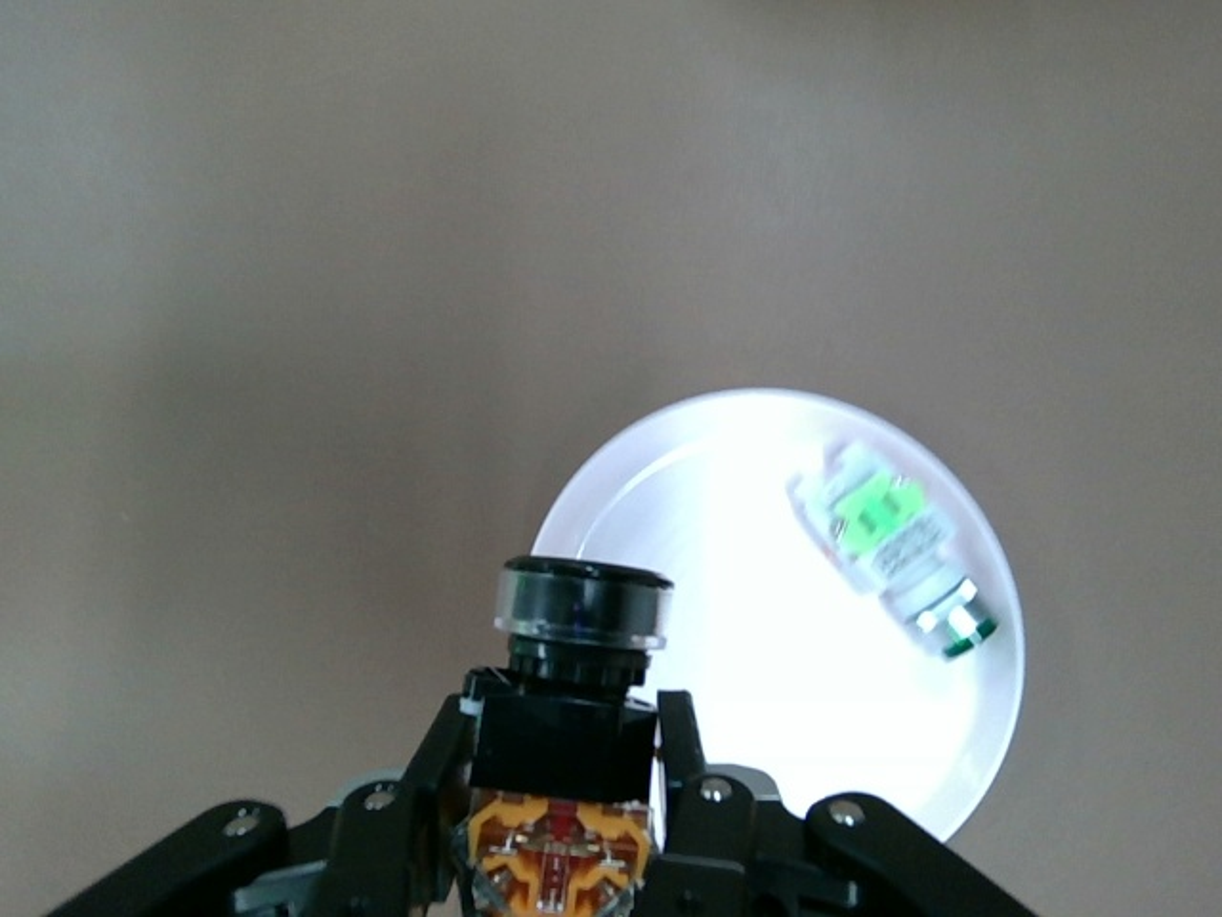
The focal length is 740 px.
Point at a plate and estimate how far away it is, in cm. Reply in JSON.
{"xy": [816, 692], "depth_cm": 27.9}
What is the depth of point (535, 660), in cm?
13.6
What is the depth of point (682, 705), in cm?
14.9
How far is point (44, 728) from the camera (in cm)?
30.7
